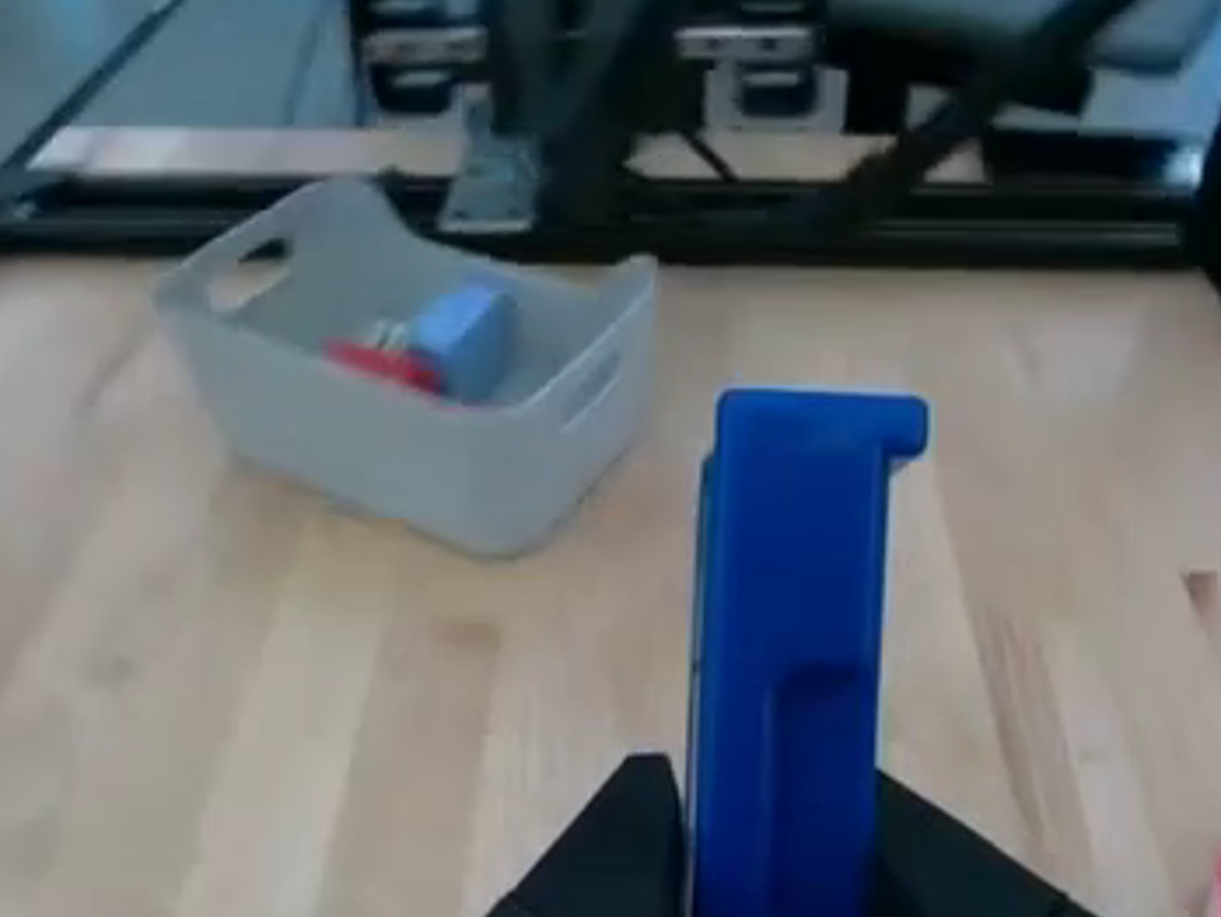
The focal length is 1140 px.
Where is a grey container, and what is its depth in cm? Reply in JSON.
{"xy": [477, 470], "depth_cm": 44.9}
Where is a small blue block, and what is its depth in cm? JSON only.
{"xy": [463, 327], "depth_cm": 54.6}
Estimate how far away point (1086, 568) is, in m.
0.492
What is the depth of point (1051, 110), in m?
0.808
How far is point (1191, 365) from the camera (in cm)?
60.3
